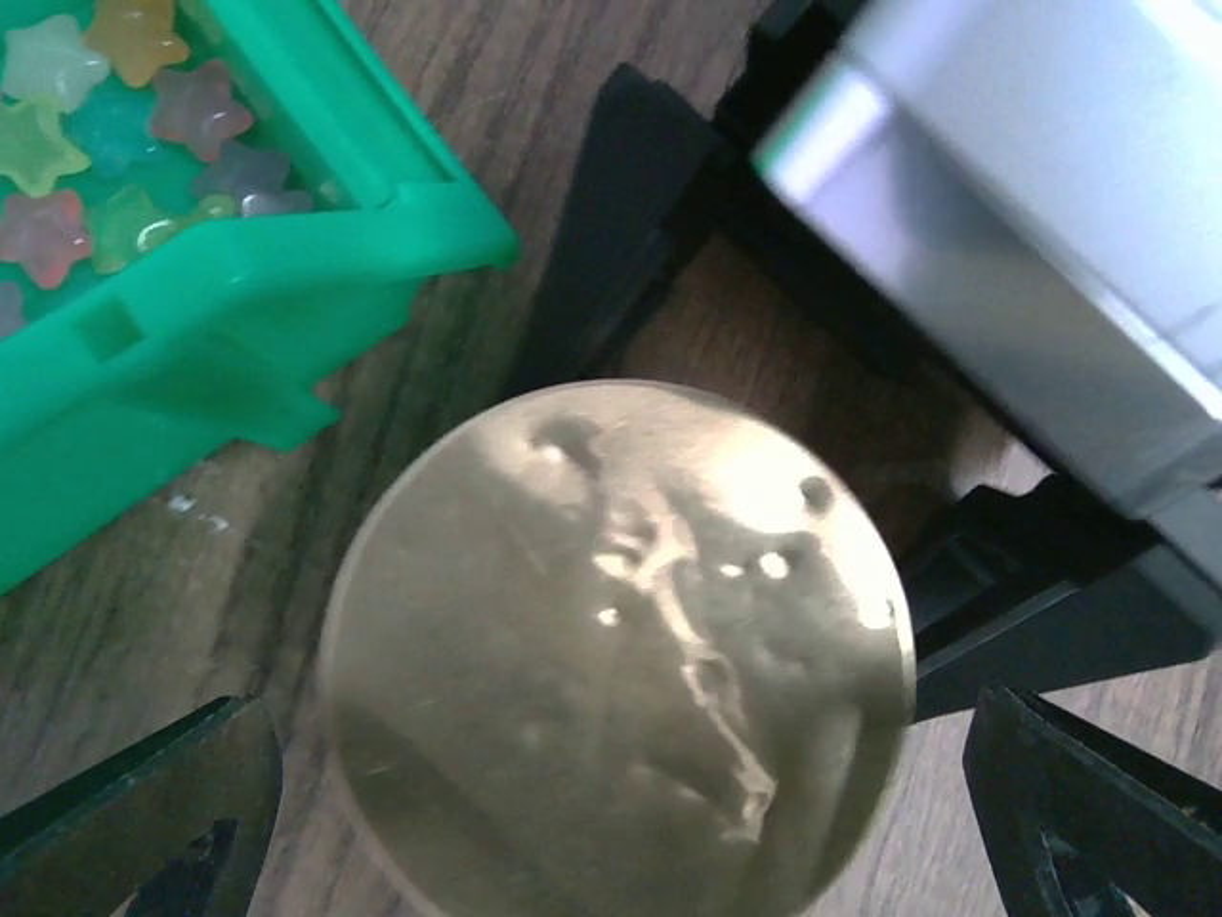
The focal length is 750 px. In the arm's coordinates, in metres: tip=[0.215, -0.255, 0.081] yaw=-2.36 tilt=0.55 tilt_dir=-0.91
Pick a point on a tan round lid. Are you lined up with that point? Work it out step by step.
Tan round lid: pixel (617, 644)
Spot straight below the gripper: (619, 723)
Offset right in the image ~ 0.000 m
Offset up in the image ~ 0.010 m
Image right, in the arm's axes = (cos(yaw), sin(yaw)) = (cos(-2.36), sin(-2.36)) = (-0.710, -0.704)
Image up, in the arm's axes = (-sin(yaw), cos(yaw)) = (0.704, -0.710)
Move = offset right * image right + offset up * image up = 0.000 * (-0.710, -0.704) + 0.010 * (0.704, -0.710) = (0.007, -0.007) m
New position = tip + move = (0.215, -0.255) + (0.007, -0.007) = (0.222, -0.262) m
Distance to move = sqrt(0.007**2 + (-0.007)**2) = 0.010 m
Lined up (within 0.02 m)? 0.010 < 0.02, so yes
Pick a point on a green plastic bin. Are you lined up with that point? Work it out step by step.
Green plastic bin: pixel (193, 352)
Spot straight below the gripper: (619, 723)
Offset right in the image ~ -0.059 m
Offset up in the image ~ 0.050 m
Image right, in the arm's axes = (cos(yaw), sin(yaw)) = (cos(-2.36), sin(-2.36)) = (-0.710, -0.704)
Image up, in the arm's axes = (-sin(yaw), cos(yaw)) = (0.704, -0.710)
Move = offset right * image right + offset up * image up = -0.059 * (-0.710, -0.704) + 0.050 * (0.704, -0.710) = (0.077, 0.006) m
New position = tip + move = (0.215, -0.255) + (0.077, 0.006) = (0.292, -0.249) m
Distance to move = sqrt(0.077**2 + 0.006**2) = 0.077 m
Lined up (within 0.02 m)? 0.077 >= 0.02, so no
